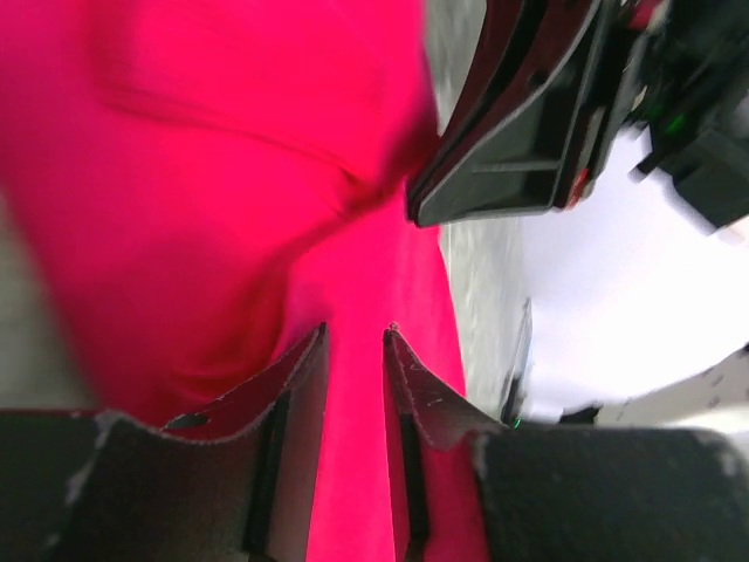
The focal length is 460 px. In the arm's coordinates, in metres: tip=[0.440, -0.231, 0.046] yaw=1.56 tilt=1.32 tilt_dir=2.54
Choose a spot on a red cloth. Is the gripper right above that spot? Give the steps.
Red cloth: pixel (206, 157)
Going straight down, the gripper lands at: (285, 335)
Error right in the image ≈ -0.041 m
Error up in the image ≈ 0.052 m
Image right, in the arm's axes = (cos(yaw), sin(yaw)) = (cos(1.56), sin(1.56)) = (0.011, 1.000)
Image up, in the arm's axes = (-sin(yaw), cos(yaw)) = (-1.000, 0.011)
Move = error right × image right + error up × image up = -0.041 × (0.011, 1.000) + 0.052 × (-1.000, 0.011) = (-0.052, -0.040) m
Target = tip + move = (0.440, -0.231) + (-0.052, -0.040) = (0.388, -0.271) m
Distance to move = √((-0.052)² + (-0.040)²) = 0.066 m
Lined up (within 0.02 m)? 0.066 ≥ 0.02, so no
